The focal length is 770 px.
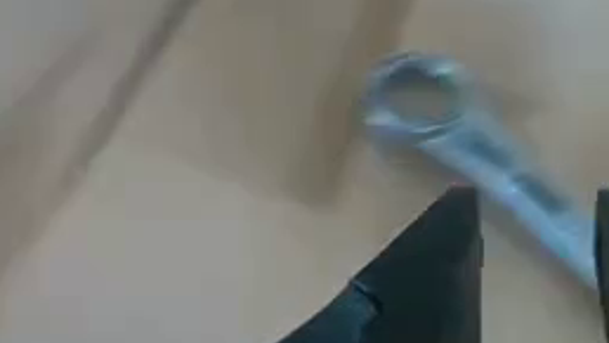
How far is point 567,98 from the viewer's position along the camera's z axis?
174 mm

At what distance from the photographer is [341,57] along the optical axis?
0.555 ft

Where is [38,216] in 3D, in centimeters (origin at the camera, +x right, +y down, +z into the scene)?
(-4.3, 0.7, 14.1)

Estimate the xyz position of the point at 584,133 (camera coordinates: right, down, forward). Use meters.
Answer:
(0.064, -0.008, 0.169)

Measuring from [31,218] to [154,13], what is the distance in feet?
0.17

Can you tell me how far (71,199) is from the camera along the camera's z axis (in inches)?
5.64

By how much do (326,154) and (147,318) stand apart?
4.5cm

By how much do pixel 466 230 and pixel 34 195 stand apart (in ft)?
0.27

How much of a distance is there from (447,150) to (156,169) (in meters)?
0.06

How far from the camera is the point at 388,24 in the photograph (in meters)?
0.18

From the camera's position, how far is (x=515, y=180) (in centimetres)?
15.8

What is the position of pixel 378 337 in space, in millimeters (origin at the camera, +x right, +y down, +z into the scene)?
(7, 14, 66)

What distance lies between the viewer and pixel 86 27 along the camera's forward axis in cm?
16.3

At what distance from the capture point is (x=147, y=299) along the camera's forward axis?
136mm

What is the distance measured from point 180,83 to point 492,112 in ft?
0.22

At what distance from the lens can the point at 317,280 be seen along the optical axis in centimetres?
14.2

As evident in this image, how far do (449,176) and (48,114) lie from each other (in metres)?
0.08

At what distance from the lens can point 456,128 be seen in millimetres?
163
